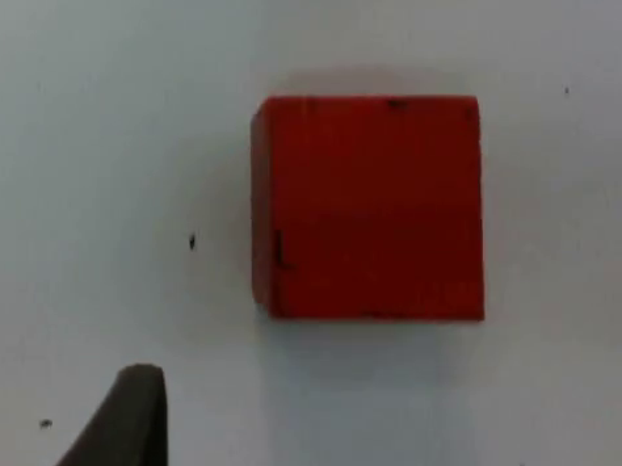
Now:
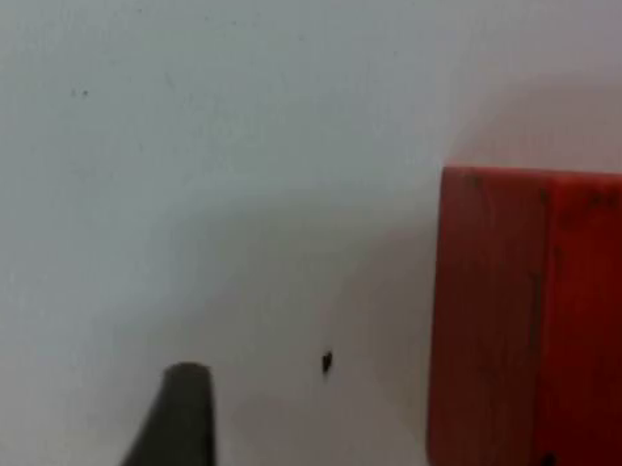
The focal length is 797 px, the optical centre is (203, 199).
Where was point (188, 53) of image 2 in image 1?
[104, 55]
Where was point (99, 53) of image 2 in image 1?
[51, 57]
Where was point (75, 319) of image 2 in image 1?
[43, 216]
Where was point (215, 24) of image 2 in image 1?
[119, 38]
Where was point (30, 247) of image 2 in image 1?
[14, 174]
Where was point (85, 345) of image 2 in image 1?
[50, 231]
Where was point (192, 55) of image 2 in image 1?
[106, 57]
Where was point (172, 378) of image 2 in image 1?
on the gripper
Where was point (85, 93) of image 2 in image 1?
[44, 81]
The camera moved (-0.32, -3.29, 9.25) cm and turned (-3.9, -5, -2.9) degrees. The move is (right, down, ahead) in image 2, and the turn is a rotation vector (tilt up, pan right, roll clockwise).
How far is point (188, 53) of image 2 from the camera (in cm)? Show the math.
In image 1: (104, 55)
Lens distortion: small
Without the rotation = (104, 55) rotated by (3.9, 5, 2.9) degrees = (182, -4)
Disparity in y = -4 − 53 = -57 px
Pixels from centre = -4 − 199 = -203 px
Depth = (focal length × move down − pixels from centre × move ahead) ÷ disparity = (797 × (-3.29) − (-203) × 9.25) ÷ (-57) = (-2622.13 − (-1877.75)) ÷ (-57) = -744.38 ÷ (-57) = 13.1 cm
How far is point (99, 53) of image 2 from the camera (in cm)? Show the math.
In image 1: (51, 57)
Lens distortion: small
Without the rotation = (51, 57) rotated by (3.9, 5, 2.9) degrees = (129, -3)
Disparity in y = -3 − 53 = -56 px
Pixels from centre = -3 − 199 = -202 px
Depth = (focal length × move down − pixels from centre × move ahead) ÷ disparity = (797 × (-3.29) − (-202) × 9.25) ÷ (-56) = (-2622.13 − (-1868.5)) ÷ (-56) = -753.63 ÷ (-56) = 13.5 cm
